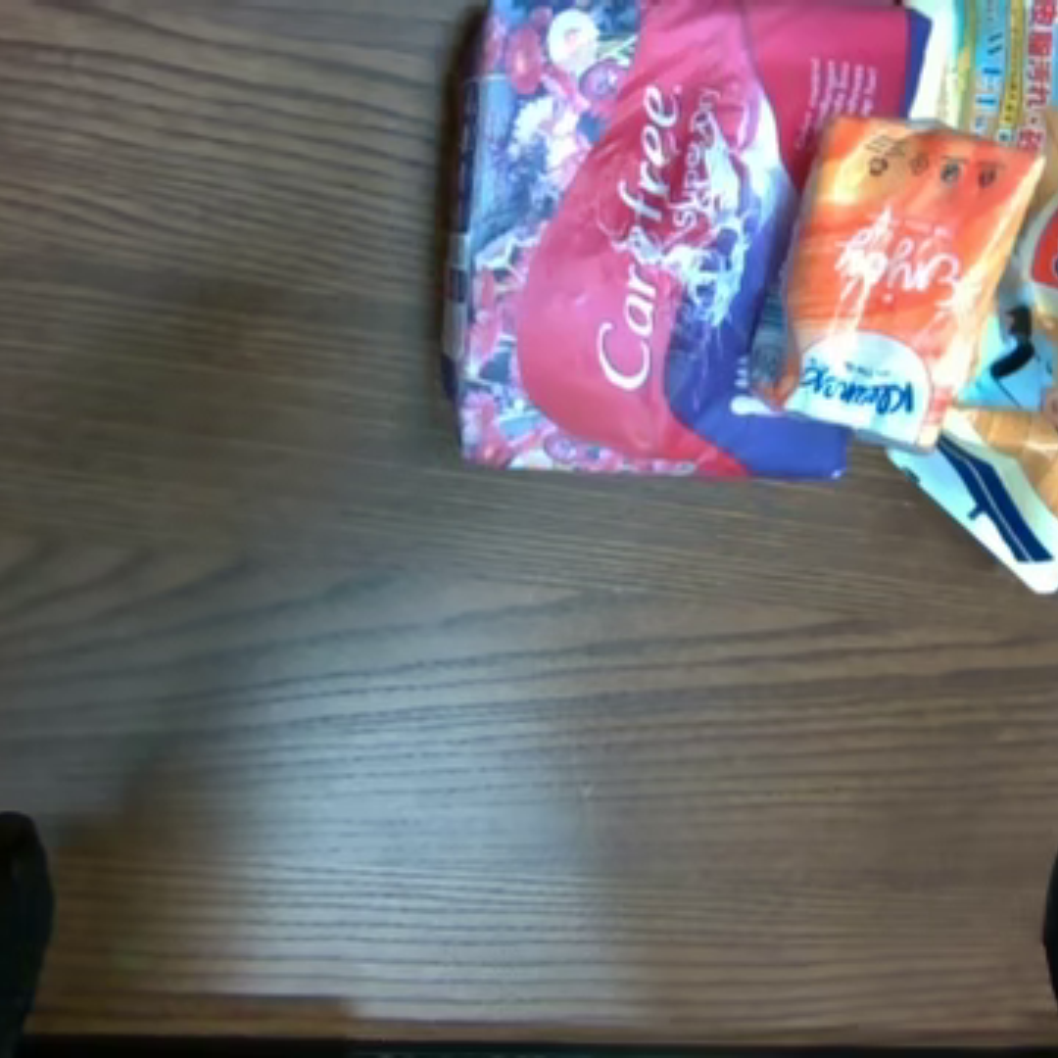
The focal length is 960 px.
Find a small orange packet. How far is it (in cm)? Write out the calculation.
Position in the image: (918, 195)
Edge pixels: (842, 423), (940, 130)
Span in the image = sqrt((940 - 842)^2 + (423 - 130)^2) = 309 px
True span: about 7.3 cm
Distance from the camera = focal length * true span / span in the image = 960 * 7.3 / 309 = 22.7 cm
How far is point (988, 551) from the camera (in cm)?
36.2
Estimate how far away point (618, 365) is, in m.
0.263
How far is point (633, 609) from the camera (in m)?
0.349
